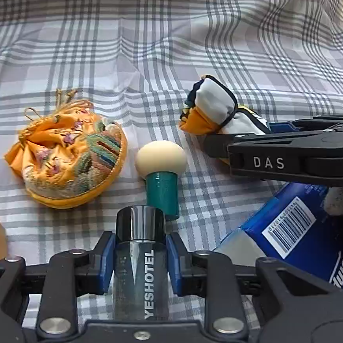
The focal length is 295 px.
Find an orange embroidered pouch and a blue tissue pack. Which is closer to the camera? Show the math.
Orange embroidered pouch: at (70, 160), depth ≈ 18.4 cm
Blue tissue pack: at (294, 237), depth ≈ 15.9 cm
Comparison: 15.9 < 18.4
Answer: blue tissue pack
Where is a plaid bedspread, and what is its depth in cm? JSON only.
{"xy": [101, 32], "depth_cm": 34.2}
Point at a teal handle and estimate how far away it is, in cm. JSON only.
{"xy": [162, 193], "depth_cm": 20.5}
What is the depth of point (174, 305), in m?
0.18
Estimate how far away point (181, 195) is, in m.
0.23
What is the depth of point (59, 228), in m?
0.20
